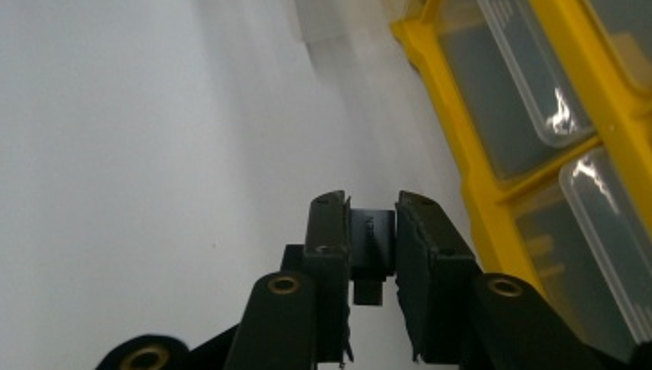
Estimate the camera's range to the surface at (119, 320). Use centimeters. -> About 20.9 cm
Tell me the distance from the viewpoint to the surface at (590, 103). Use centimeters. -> About 12.7 cm
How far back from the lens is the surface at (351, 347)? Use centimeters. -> About 20.7 cm
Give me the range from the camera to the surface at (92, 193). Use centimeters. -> About 23.0 cm
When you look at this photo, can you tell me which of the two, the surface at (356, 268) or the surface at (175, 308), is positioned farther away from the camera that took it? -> The surface at (175, 308)
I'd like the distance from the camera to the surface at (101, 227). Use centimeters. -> About 22.4 cm
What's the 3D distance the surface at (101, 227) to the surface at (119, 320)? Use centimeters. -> About 5.4 cm
